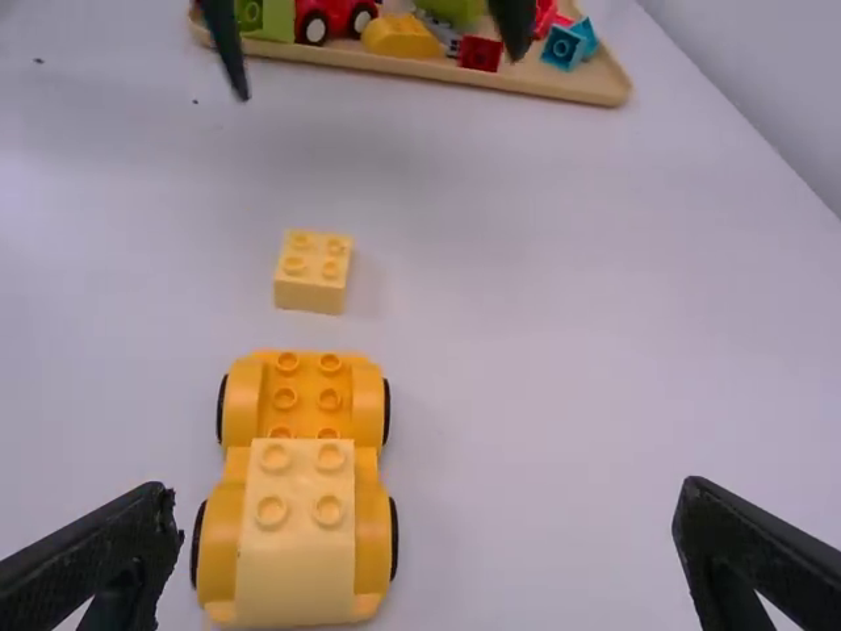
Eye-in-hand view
**With y measured downward from the top of the image, whose center has the lower y number, the pale yellow block at (296, 540) or the loose block at (313, 271)?
[A] the loose block
[B] the pale yellow block**
[A] the loose block

**A scanner reads this picture one horizontal line at a time, beginning with the top line. Which of the loose block at (313, 271) or the pale yellow block at (296, 540) does it reach first?
[A] the pale yellow block
[B] the loose block**
[B] the loose block

